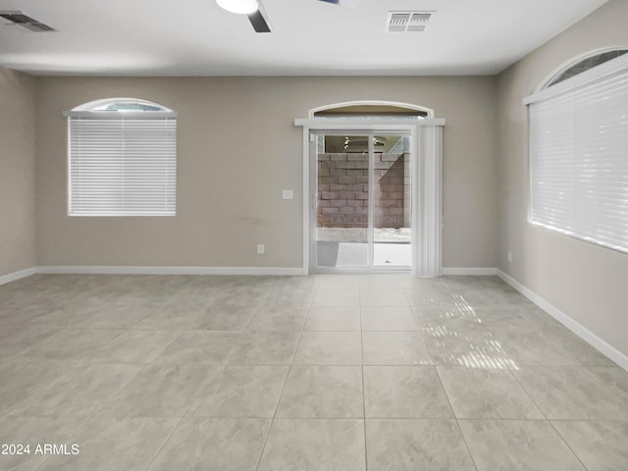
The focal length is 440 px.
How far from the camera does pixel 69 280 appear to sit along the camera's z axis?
5.41 meters

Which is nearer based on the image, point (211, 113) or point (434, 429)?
point (434, 429)

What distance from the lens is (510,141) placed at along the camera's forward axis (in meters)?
5.08

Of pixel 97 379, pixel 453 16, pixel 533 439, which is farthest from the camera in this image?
pixel 453 16

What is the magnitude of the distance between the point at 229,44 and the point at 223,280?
2704 millimetres

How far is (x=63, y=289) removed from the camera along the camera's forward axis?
4926 millimetres

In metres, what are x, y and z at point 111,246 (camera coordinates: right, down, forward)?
(-2.70, 0.15, 5.81)

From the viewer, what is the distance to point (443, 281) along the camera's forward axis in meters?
5.38

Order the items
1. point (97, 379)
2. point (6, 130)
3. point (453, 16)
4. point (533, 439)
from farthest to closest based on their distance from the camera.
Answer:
point (6, 130) → point (453, 16) → point (97, 379) → point (533, 439)

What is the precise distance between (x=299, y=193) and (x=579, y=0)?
348cm

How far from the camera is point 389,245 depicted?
234 inches

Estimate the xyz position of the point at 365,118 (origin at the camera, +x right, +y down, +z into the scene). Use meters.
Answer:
(0.68, -1.55, 5.77)

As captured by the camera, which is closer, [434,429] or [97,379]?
[434,429]

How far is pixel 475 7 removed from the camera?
3.43 m

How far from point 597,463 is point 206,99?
5.35 metres

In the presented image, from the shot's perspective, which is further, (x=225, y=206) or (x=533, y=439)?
(x=225, y=206)

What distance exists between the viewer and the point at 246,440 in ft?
6.63

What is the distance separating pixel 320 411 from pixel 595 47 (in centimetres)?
333

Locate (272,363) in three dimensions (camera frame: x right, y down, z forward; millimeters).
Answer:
(-277, 851, 2900)

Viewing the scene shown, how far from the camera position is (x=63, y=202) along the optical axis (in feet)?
19.0

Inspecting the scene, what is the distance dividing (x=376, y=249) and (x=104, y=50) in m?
3.96

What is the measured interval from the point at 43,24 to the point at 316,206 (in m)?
3.43

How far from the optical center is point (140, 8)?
351cm
